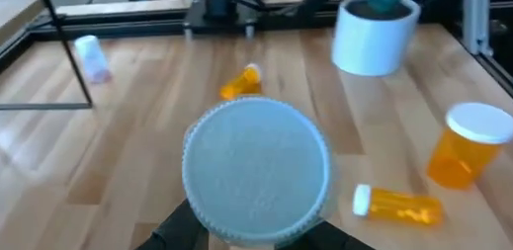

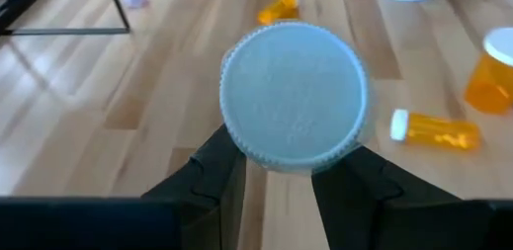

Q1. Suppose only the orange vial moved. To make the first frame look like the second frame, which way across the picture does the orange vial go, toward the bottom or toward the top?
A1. toward the top

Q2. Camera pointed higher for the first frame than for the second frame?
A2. yes

